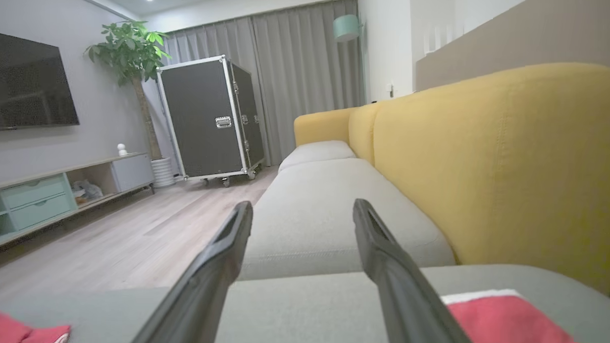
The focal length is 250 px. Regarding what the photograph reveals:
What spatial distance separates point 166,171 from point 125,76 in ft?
3.90

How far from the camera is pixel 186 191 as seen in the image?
2779 millimetres

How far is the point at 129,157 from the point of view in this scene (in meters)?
2.50

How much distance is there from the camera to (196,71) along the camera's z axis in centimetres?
246.2

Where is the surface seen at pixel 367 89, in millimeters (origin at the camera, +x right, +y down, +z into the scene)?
(807, -1053, 3292)

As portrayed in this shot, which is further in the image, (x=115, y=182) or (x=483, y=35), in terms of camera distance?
(x=115, y=182)

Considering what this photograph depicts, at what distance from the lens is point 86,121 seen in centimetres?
244.4

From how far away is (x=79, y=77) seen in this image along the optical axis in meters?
2.43

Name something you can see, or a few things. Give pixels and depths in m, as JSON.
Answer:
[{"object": "black wheeled case", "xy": [208, 122], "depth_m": 2.562}, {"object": "low TV cabinet", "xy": [41, 199], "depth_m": 1.654}]

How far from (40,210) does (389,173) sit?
2.34 meters

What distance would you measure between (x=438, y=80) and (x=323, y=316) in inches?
54.89

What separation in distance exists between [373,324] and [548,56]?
83.4 cm

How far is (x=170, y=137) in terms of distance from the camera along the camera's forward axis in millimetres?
3602

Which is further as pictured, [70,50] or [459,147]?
[70,50]

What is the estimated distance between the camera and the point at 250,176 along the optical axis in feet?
9.21

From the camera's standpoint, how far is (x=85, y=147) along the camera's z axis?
2.39 meters

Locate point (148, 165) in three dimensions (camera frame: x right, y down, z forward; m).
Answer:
(-1.755, -0.072, 2.744)

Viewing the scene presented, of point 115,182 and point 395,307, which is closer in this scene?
point 395,307
